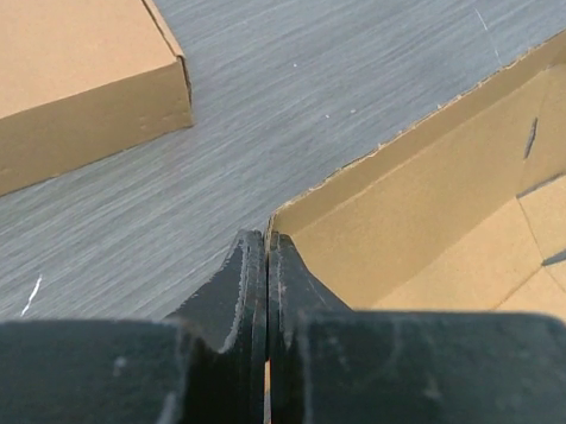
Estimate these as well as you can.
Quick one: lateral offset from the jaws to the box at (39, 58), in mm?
Probably 142 mm left.
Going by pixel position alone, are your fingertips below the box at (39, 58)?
Yes.
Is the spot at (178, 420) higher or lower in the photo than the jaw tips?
The spot at (178, 420) is lower in the photo.
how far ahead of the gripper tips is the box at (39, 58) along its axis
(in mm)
164 mm.
